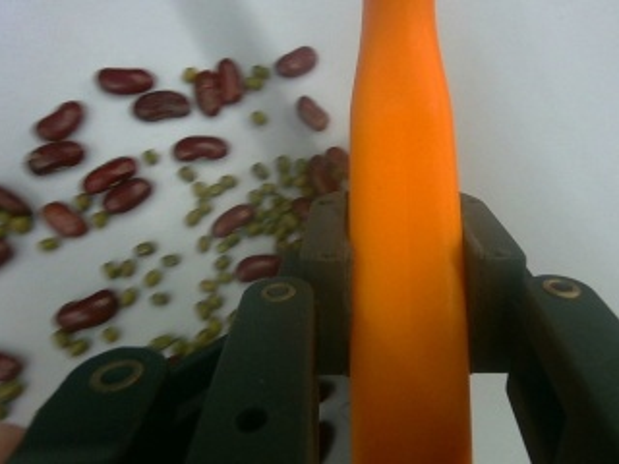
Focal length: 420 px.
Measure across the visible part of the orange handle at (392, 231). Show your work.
True span ≈ 2.0 cm
Endpoints: (351, 232), (461, 231)
Span in pixels = sqrt((461 - 351)^2 + (232 - 231)^2) = 110 px
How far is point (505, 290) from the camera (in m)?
0.073
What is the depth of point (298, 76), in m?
0.150
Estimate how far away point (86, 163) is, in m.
0.126
